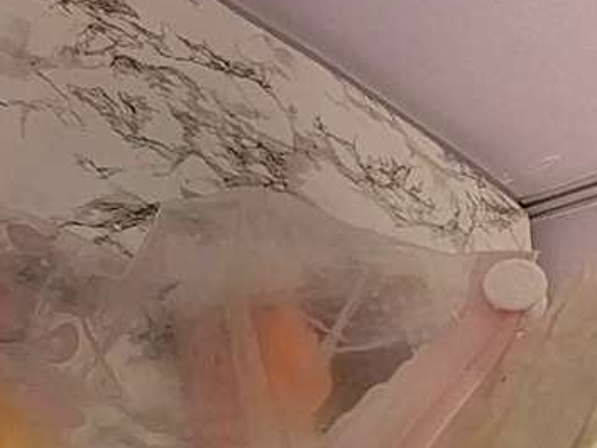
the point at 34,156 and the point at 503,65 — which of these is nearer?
the point at 34,156

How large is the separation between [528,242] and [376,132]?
0.365 meters

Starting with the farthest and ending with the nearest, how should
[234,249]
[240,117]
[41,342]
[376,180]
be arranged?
[376,180] → [240,117] → [234,249] → [41,342]

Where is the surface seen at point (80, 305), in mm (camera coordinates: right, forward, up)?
(-139, 344, -49)

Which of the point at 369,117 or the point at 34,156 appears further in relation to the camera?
the point at 369,117

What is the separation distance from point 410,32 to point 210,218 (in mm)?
308

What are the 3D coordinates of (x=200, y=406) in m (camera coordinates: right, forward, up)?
(-0.069, 0.377, -0.125)

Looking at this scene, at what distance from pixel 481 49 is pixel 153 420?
0.499 meters

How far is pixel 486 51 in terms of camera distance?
23.39 inches

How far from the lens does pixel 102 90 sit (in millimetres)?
400

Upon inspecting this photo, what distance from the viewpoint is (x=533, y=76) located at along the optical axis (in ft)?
2.046

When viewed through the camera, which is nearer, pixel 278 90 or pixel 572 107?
pixel 278 90

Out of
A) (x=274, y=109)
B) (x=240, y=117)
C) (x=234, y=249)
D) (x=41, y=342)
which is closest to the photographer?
(x=41, y=342)

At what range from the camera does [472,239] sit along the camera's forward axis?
710 millimetres

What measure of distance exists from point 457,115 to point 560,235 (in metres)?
0.303

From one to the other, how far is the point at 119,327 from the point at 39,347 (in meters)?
0.057

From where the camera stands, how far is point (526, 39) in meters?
0.570

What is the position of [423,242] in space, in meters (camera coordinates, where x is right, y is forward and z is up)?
(0.138, 0.622, -0.020)

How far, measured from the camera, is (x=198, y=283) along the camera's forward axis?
0.408m

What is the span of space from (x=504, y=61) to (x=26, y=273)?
533 mm

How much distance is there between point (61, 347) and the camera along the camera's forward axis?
0.325 metres

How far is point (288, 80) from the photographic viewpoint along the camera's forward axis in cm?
54.8

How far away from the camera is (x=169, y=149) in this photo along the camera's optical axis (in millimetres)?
427
